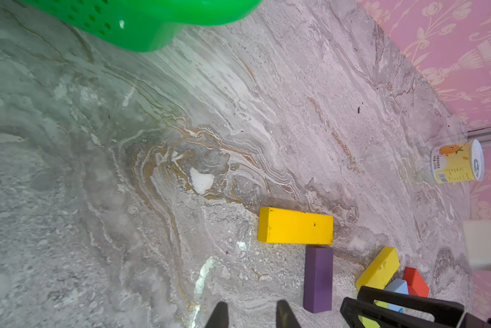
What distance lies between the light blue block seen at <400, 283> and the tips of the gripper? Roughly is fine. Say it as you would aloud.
Thirty-two centimetres.
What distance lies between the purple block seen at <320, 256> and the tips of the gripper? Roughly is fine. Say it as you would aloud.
Fifteen centimetres.
